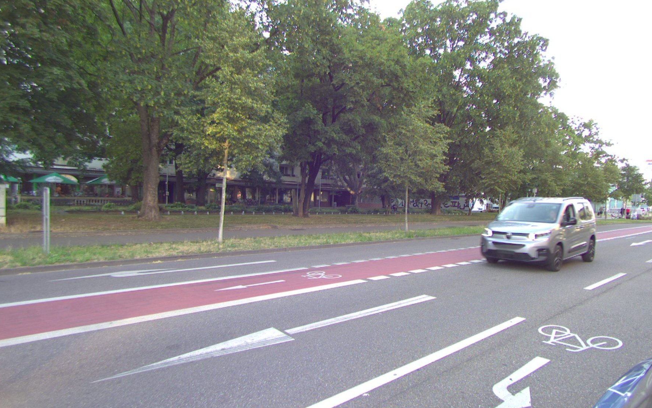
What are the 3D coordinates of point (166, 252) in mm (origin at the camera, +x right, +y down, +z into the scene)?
(-4508, 1313, 10353)

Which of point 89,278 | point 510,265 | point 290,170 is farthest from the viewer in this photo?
point 290,170

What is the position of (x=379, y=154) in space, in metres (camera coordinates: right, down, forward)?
(2.65, -2.37, 18.36)

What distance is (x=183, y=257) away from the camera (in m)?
10.2

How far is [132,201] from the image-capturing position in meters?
32.2

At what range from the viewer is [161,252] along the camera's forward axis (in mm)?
10226

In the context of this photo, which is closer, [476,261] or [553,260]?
[553,260]

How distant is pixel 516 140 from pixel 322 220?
17498 millimetres

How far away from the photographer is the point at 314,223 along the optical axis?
21138 millimetres

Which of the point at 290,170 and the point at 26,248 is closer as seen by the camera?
the point at 26,248

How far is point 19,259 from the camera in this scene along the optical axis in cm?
823

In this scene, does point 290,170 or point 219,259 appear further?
point 290,170

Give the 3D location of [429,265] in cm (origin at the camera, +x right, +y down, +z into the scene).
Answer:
(263, 149, 932)

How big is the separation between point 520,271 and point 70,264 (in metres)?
10.6

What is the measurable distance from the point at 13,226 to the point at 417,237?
15.9 meters

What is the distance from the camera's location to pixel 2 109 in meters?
10.2

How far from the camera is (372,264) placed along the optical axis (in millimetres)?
9442

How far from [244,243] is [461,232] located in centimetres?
1233

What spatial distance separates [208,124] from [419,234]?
10.9 meters

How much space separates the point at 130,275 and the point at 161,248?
353 cm

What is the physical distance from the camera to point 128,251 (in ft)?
32.1

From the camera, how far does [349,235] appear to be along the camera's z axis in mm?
16383

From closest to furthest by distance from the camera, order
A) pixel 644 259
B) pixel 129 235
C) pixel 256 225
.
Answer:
pixel 644 259 → pixel 129 235 → pixel 256 225
